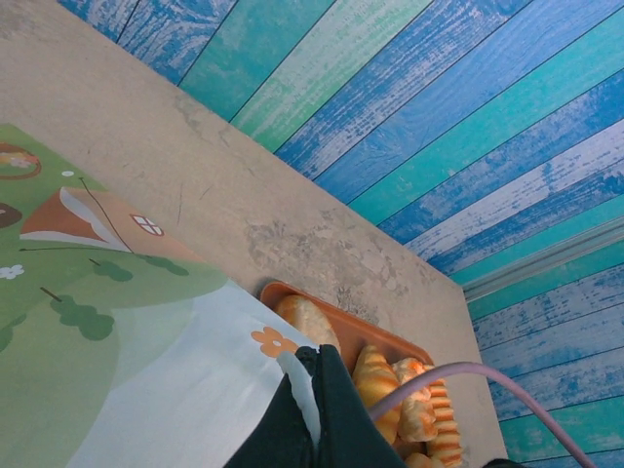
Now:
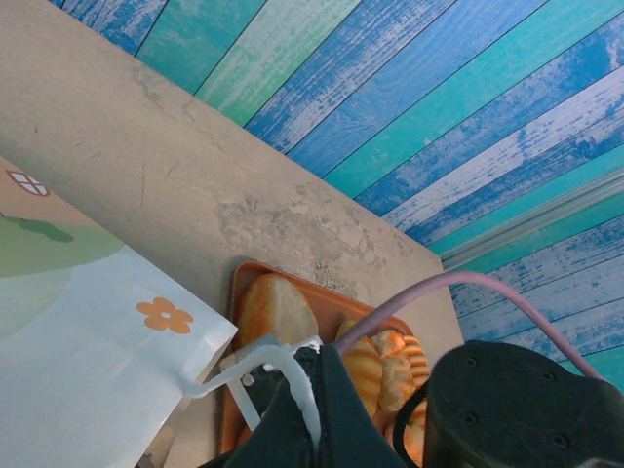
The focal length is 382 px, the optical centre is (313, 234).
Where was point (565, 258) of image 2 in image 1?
[593, 294]
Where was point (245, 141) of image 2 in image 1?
[275, 167]
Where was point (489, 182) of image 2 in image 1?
[514, 214]
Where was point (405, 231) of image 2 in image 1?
[427, 260]
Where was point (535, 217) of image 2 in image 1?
[561, 251]
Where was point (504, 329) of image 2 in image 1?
[528, 364]
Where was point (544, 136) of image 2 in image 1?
[570, 170]
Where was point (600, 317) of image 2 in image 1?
out of view
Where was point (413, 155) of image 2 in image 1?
[438, 185]
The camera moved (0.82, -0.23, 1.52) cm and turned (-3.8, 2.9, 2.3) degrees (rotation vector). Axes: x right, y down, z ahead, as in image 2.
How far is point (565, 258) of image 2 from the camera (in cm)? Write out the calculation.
In image 1: (593, 294)
Lens distortion: small
Corrected for the turn = (593, 294) rotated by (3.8, -2.9, -2.3) degrees = (564, 256)
Shift in y = 256 − 258 = -2 px, too small to triangulate
Estimated depth ≈ 81.7 cm
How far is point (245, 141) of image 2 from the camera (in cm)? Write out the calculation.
In image 1: (275, 167)
Lens distortion: small
Corrected for the turn = (275, 167) rotated by (3.8, -2.9, -2.3) degrees = (251, 142)
Shift in x = 251 − 245 = 6 px, too small to triangulate
Estimated depth ≈ 60.9 cm
